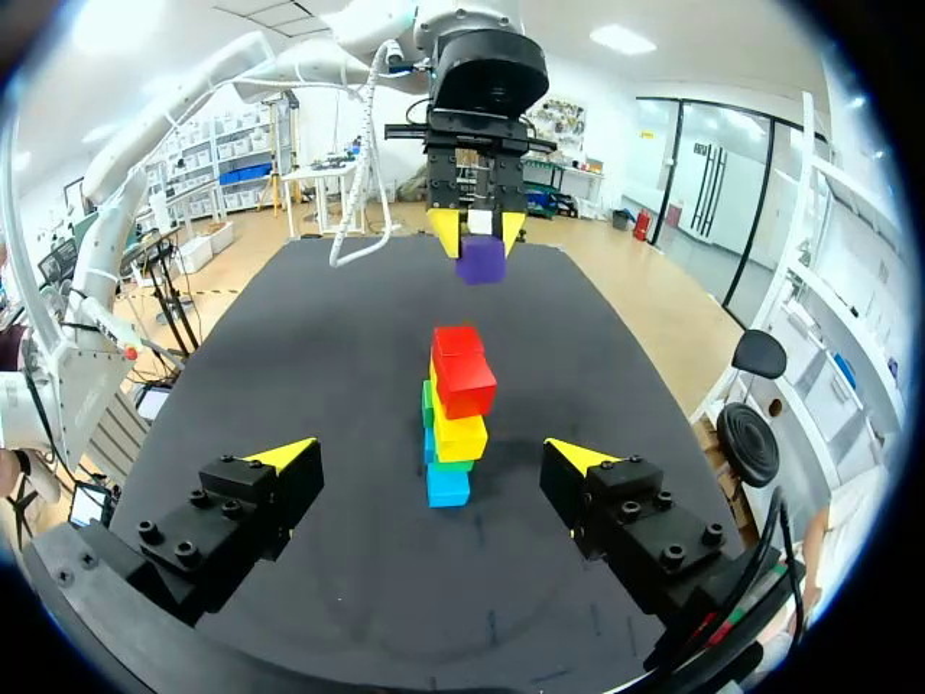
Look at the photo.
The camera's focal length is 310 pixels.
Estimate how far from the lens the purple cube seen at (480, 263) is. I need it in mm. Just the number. 213
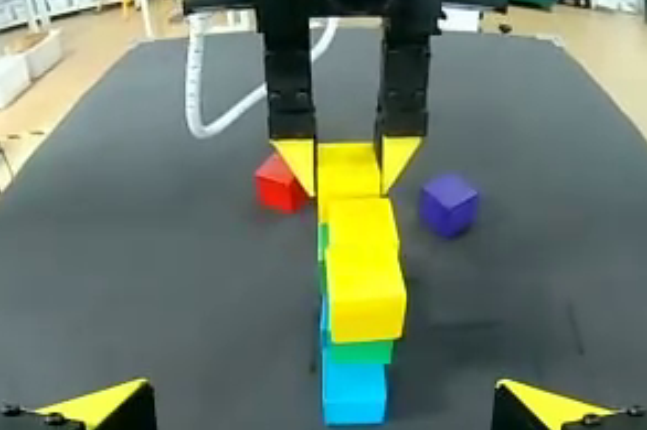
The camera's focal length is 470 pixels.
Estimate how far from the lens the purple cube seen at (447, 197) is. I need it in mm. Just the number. 321
